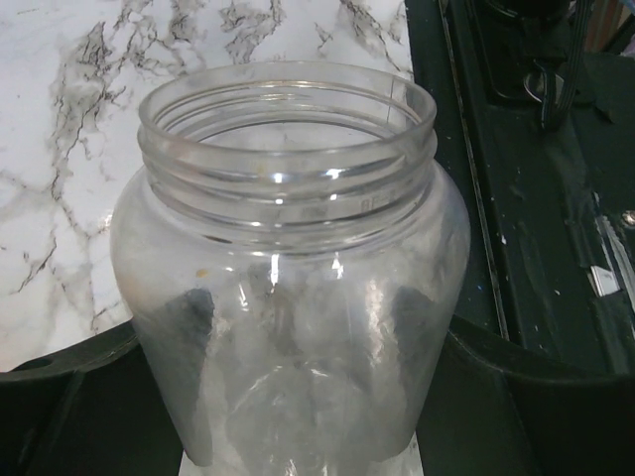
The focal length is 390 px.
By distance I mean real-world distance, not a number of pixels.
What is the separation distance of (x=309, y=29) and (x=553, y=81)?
0.541ft

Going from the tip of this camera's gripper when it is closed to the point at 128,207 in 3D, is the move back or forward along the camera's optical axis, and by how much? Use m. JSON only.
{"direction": "forward", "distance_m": 0.049}

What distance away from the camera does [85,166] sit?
0.21 metres

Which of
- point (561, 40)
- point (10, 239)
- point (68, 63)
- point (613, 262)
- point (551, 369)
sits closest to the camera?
point (551, 369)

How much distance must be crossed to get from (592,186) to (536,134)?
46 millimetres

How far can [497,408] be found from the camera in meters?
0.07

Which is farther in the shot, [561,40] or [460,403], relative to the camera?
[561,40]

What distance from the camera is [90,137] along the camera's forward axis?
8.44 inches

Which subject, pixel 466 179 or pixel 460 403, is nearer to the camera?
pixel 460 403

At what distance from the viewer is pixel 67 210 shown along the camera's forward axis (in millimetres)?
194

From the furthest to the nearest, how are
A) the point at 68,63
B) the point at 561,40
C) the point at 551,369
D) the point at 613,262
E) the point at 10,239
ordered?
the point at 561,40
the point at 68,63
the point at 613,262
the point at 10,239
the point at 551,369

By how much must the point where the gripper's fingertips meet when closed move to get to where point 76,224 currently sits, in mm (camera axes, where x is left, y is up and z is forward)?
(115, 28, 42)

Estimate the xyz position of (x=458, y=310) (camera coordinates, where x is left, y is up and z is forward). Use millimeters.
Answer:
(-71, -35, 197)

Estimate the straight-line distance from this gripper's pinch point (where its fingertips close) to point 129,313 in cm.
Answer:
8.5

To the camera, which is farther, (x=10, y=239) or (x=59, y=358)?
(x=10, y=239)

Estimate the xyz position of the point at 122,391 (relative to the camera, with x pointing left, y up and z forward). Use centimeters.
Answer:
(4.2, -3.1, 8.1)

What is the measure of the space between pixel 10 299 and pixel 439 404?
0.612ft

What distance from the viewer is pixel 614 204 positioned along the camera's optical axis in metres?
0.22

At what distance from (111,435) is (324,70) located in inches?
8.75

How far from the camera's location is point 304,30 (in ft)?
0.87

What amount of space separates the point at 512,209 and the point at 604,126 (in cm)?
9.6

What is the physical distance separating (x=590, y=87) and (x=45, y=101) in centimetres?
34.5

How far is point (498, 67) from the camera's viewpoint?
0.26m

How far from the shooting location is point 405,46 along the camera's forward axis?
268 millimetres

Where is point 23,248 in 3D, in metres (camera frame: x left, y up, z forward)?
(0.142, -0.003, 0.184)

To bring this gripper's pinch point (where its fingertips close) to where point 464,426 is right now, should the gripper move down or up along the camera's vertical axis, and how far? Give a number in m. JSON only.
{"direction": "down", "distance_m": 0.020}

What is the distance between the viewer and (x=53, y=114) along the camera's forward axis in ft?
0.72
